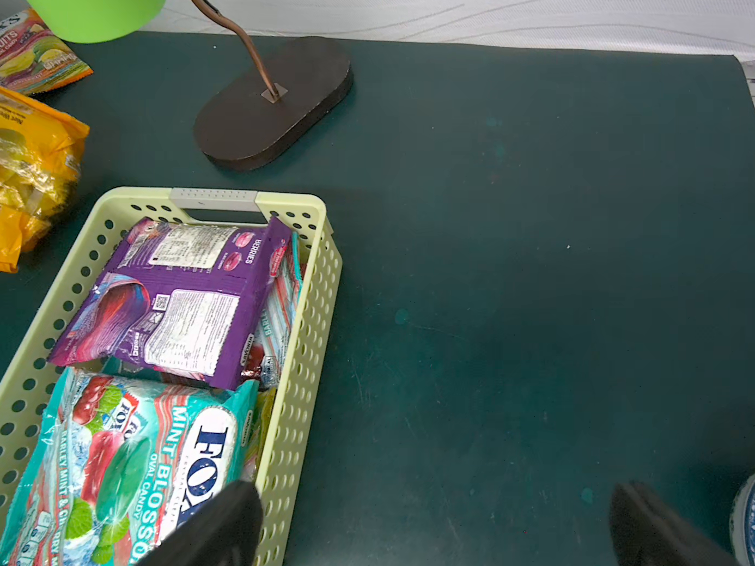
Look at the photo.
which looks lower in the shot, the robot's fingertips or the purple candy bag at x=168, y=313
the robot's fingertips
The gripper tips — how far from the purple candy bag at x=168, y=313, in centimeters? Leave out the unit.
29.4
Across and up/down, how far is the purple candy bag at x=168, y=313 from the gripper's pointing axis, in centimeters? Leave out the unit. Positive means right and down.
[-21.3, 5.6]
